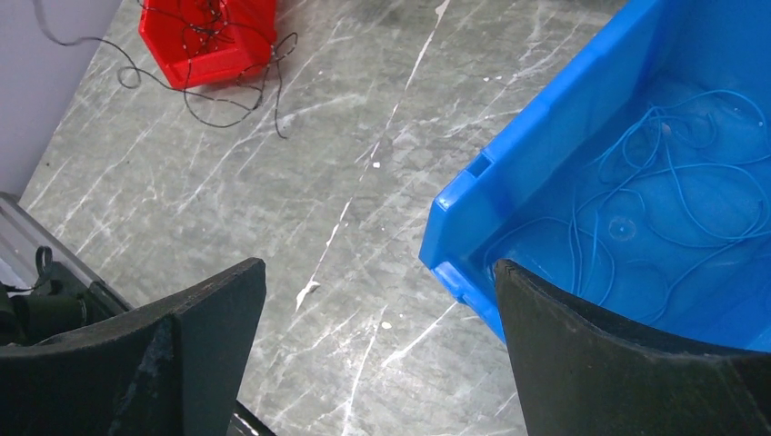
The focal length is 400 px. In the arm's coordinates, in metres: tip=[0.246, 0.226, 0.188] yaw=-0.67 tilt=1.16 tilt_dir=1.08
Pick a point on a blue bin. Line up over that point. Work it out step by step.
Blue bin: at (509, 173)
Spot straight below the gripper: (455, 287)
Offset right in the picture ≈ 0.042 m
Offset up in the picture ≈ 0.064 m
Picture right, in the arm's axes = (cos(yaw), sin(yaw)) = (cos(-0.67), sin(-0.67)) = (0.784, -0.621)
Picture up, in the arm's axes = (-sin(yaw), cos(yaw)) = (0.621, 0.784)
Move = offset right · picture right + offset up · picture up = 0.042 · (0.784, -0.621) + 0.064 · (0.621, 0.784) = (0.073, 0.024) m
New position = tip + move = (0.246, 0.226) + (0.073, 0.024) = (0.319, 0.250) m
Length of the move = √(0.073² + 0.024²) = 0.077 m
Lined up already (within 0.02 m)? 0.077 ≥ 0.02, so no
